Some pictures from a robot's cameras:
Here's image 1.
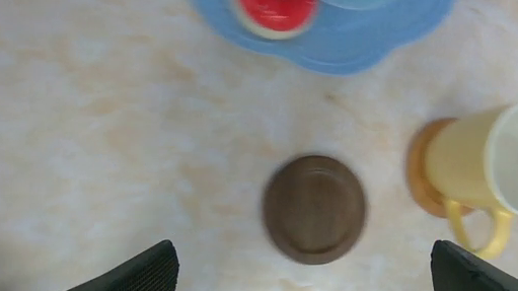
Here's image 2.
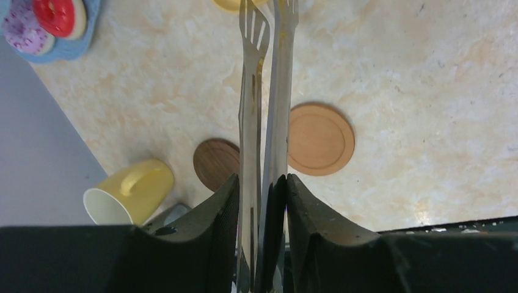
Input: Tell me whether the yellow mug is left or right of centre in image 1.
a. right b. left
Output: a
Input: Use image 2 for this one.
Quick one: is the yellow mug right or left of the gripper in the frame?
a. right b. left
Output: b
